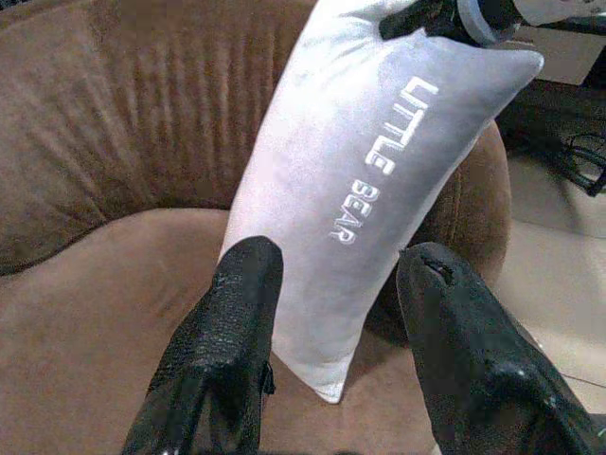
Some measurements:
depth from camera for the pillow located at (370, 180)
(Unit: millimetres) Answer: 364mm
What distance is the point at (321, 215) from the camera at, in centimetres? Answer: 39.9cm
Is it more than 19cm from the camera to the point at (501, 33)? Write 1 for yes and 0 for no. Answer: 1
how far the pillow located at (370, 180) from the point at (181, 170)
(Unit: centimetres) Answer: 44.4cm
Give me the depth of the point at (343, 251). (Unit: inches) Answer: 15.9in
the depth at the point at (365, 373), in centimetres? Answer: 51.9cm
